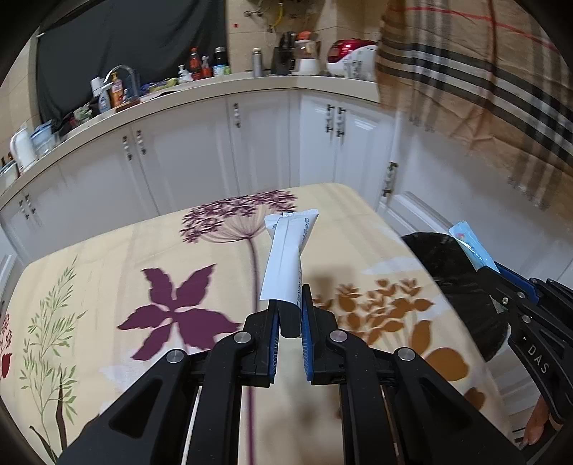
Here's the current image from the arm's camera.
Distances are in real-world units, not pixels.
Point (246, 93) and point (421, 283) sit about 96.3 cm from each other.
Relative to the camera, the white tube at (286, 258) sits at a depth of 10.9 cm.
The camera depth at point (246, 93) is 79.3 cm.
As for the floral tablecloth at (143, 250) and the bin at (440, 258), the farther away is the bin.
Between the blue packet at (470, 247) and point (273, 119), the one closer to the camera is the blue packet at (470, 247).
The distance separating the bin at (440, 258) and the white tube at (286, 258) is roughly 42.1 cm.
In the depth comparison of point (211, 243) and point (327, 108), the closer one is point (211, 243).
